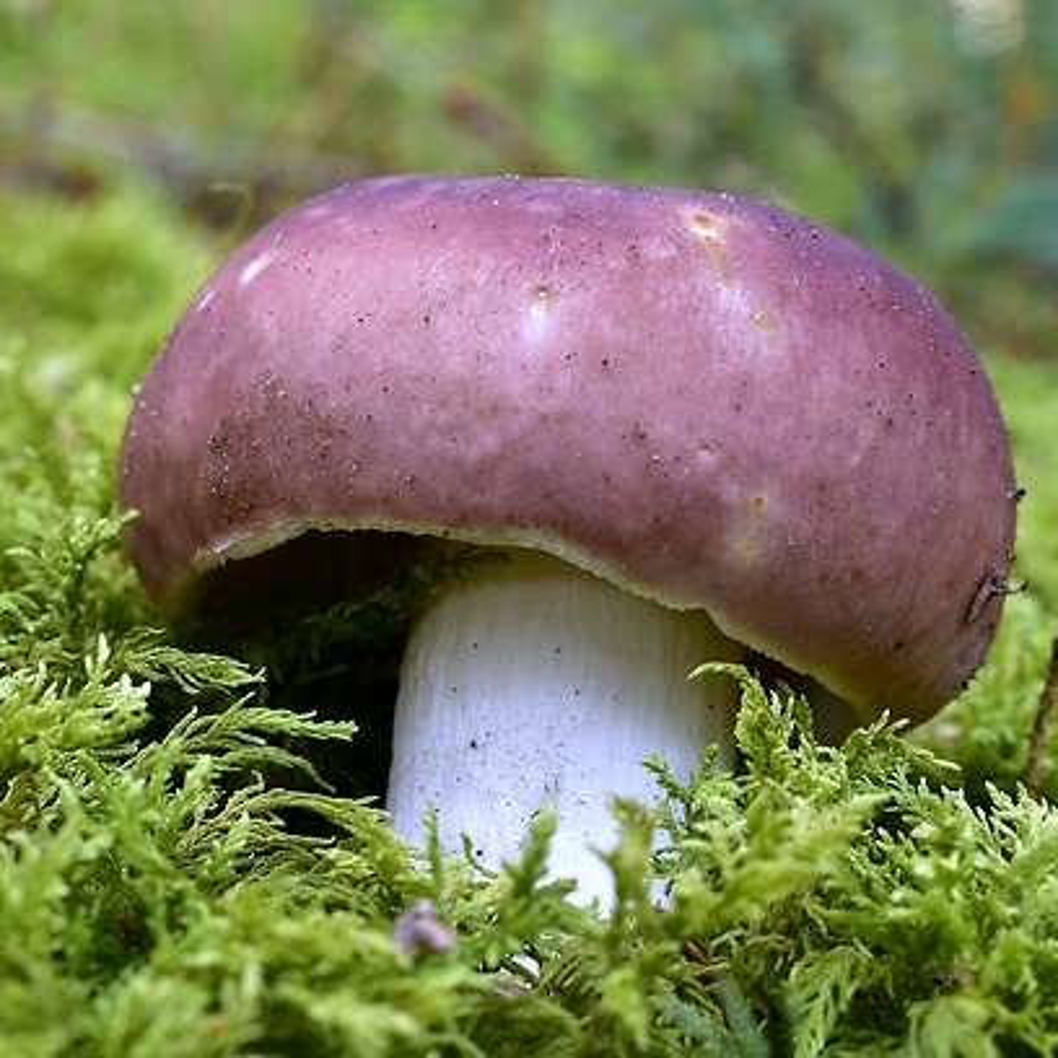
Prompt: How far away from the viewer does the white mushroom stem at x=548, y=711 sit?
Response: Measured from the camera, the white mushroom stem at x=548, y=711 is 19.3 centimeters away.

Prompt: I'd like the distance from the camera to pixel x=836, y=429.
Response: Seen from the camera, pixel x=836, y=429 lies at a depth of 17.7 centimeters.

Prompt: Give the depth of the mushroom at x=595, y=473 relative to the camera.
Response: Seen from the camera, the mushroom at x=595, y=473 lies at a depth of 17.2 centimeters.

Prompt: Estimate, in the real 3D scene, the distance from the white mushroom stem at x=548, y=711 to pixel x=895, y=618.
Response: The white mushroom stem at x=548, y=711 and pixel x=895, y=618 are 3.1 centimeters apart.

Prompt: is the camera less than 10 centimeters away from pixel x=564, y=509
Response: Nope

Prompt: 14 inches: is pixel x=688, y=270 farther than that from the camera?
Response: Nope

